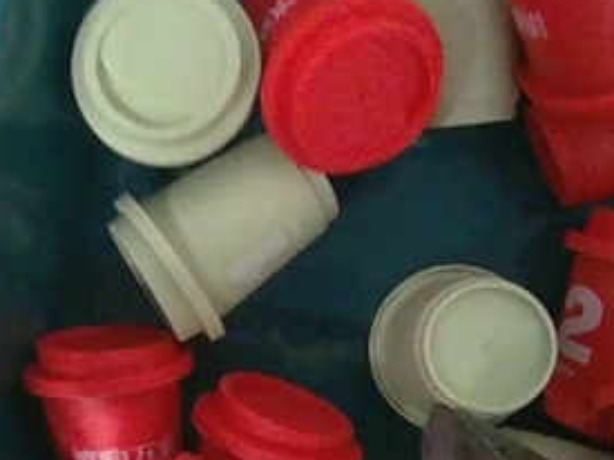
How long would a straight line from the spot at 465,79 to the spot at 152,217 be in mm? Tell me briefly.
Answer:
Somewhere around 67 mm.
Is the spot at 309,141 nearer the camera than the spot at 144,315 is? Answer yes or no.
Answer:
yes
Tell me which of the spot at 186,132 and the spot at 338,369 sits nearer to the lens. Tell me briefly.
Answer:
The spot at 186,132, I think.
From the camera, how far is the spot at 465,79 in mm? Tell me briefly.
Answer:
That's 179 mm.
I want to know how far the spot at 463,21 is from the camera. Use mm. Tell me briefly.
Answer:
I'd estimate 178 mm.
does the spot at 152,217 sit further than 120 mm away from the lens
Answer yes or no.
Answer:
yes
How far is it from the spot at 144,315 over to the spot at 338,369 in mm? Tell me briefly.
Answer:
46 mm
